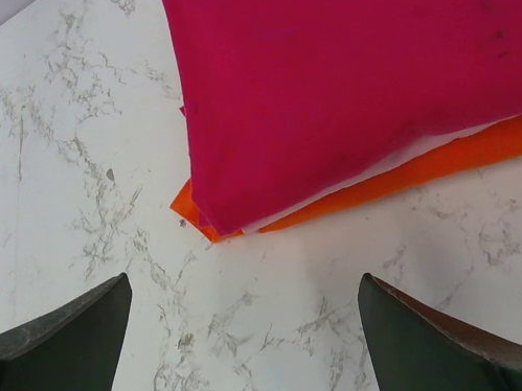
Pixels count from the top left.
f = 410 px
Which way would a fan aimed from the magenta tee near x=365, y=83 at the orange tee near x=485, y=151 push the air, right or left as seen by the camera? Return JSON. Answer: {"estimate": "right"}
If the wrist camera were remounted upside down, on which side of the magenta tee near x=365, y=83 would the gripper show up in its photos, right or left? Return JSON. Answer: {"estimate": "right"}
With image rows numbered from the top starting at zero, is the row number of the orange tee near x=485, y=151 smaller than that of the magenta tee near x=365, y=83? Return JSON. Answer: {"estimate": "no"}
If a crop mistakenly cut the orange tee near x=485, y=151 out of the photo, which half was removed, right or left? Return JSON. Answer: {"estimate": "right"}
